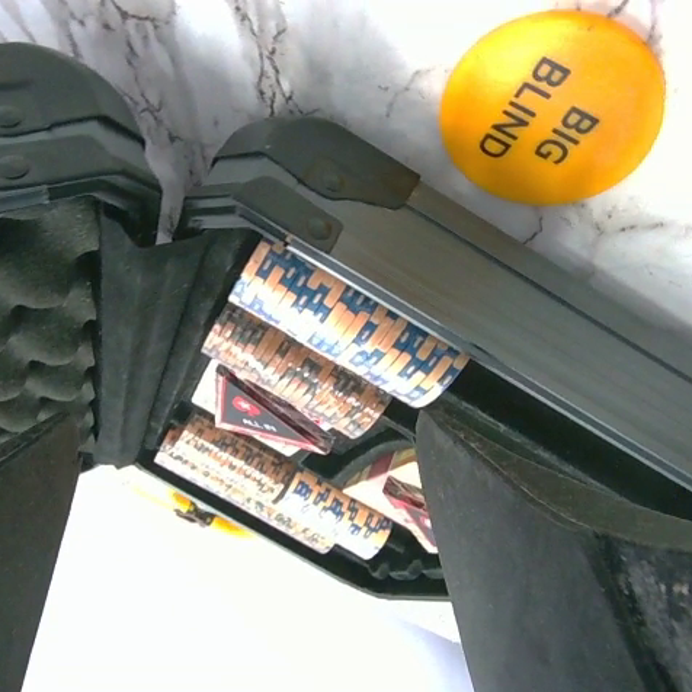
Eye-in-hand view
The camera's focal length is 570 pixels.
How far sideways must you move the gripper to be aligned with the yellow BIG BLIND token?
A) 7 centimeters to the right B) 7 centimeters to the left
A) 7 centimeters to the right
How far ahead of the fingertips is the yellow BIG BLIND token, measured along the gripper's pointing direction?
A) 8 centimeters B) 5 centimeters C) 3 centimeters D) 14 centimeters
B) 5 centimeters
